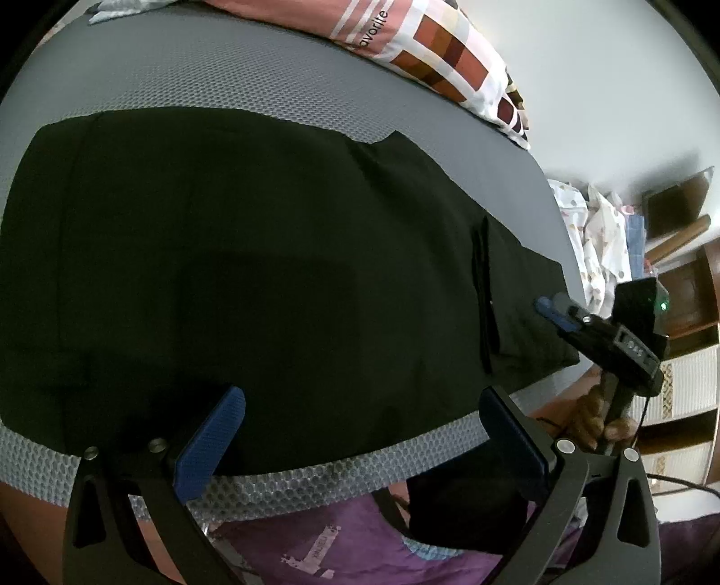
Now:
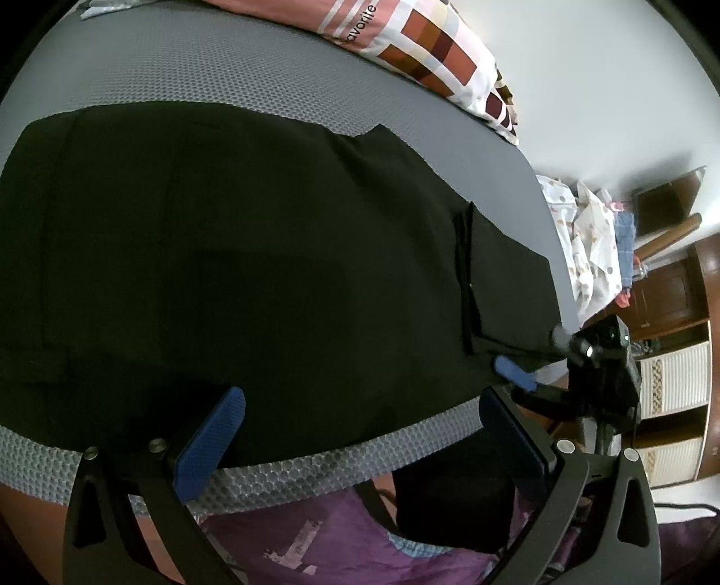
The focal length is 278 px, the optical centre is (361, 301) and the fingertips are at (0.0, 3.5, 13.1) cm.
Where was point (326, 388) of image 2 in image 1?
[340, 397]
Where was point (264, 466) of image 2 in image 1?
[274, 475]
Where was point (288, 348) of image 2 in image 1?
[302, 355]
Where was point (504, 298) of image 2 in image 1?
[520, 306]
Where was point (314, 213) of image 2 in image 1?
[334, 221]
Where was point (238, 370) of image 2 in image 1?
[249, 374]
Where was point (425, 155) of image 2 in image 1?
[440, 161]
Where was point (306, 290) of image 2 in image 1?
[323, 296]
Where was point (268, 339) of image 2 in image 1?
[281, 346]
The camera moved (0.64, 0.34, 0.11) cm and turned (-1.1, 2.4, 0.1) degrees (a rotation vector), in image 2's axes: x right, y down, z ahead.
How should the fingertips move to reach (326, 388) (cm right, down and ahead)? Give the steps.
Match in image 1: (340, 397)
Lens distortion: small
Without the rotation = (340, 397) rotated by (1.1, -2.4, -0.1) degrees = (329, 391)
Disparity in x = 329 − 326 = 3 px, too small to triangulate
Depth ≈ 14.3 cm
Right of the camera ≈ -1.9 cm
Down from the camera ≈ 4.6 cm
From the fingertips = (right, down, depth) − fingertips = (-1.9, 4.6, 14.3) − (0.0, 3.5, 13.1) = (-1.9, 1.1, 1.2) cm
Between the fingers? maybe
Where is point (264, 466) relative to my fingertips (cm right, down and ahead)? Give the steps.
Match in image 1: (274, 475)
Lens distortion: too large to triangulate
Depth ≈ 12.1 cm
Right of the camera ≈ -5.1 cm
Down from the camera ≈ 8.7 cm
From the fingertips = (right, down, depth) − fingertips = (-5.1, 8.7, 12.1) − (0.0, 3.5, 13.1) = (-5.1, 5.2, -1.0) cm
Between the fingers? no
